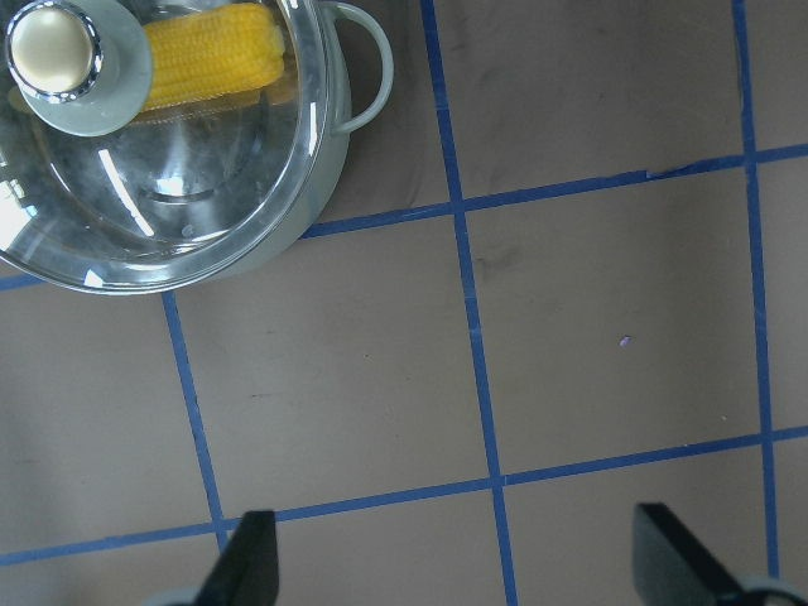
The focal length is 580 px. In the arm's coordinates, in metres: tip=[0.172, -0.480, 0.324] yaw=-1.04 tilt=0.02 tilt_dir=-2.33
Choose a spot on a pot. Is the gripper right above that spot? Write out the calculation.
Pot: at (322, 188)
Spot straight below the gripper: (421, 331)
Offset right in the picture: about -0.069 m
Offset up in the picture: about 0.111 m
Picture right, in the arm's axes = (cos(yaw), sin(yaw)) = (cos(-1.04), sin(-1.04)) = (0.506, -0.862)
Picture up, in the arm's axes = (-sin(yaw), cos(yaw)) = (0.862, 0.506)
Move = offset right * picture right + offset up * picture up = -0.069 * (0.506, -0.862) + 0.111 * (0.862, 0.506) = (0.061, 0.116) m
Target = tip + move = (0.172, -0.480) + (0.061, 0.116) = (0.233, -0.364) m
Length of the move = sqrt(0.061^2 + 0.116^2) = 0.131 m
Lined up (within 0.02 m)? 0.131 >= 0.02, so no
